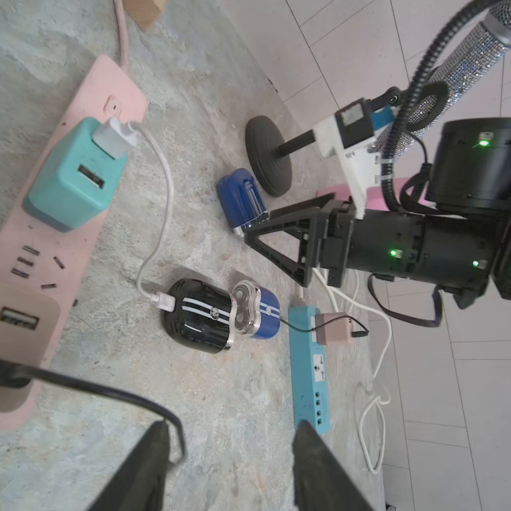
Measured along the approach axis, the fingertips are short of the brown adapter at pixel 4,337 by 31 millimeters.
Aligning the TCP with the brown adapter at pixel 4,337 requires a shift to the left.
